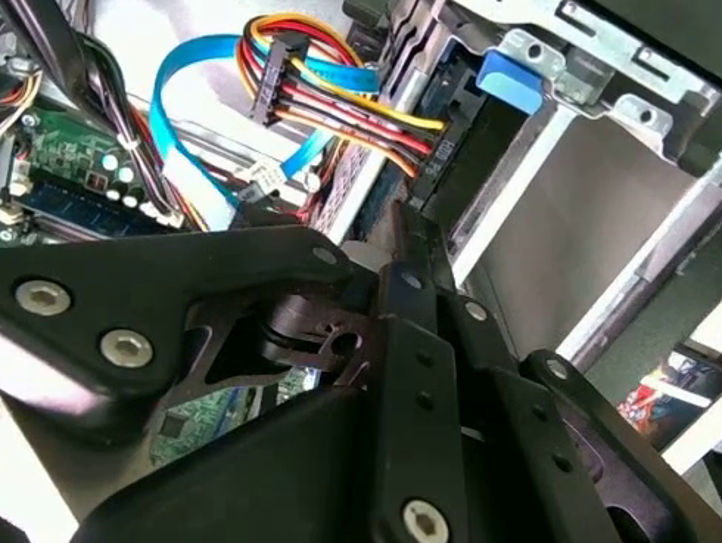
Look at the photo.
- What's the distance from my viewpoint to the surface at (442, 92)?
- 6.4 inches
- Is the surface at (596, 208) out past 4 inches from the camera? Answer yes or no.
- Yes
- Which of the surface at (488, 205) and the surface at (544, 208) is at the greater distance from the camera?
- The surface at (544, 208)
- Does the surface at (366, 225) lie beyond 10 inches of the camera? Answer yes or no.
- No
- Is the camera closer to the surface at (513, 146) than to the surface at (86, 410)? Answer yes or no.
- No
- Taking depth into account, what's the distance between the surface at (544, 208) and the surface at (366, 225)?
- 4.9 inches
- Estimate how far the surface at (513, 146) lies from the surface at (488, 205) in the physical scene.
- 0.7 inches
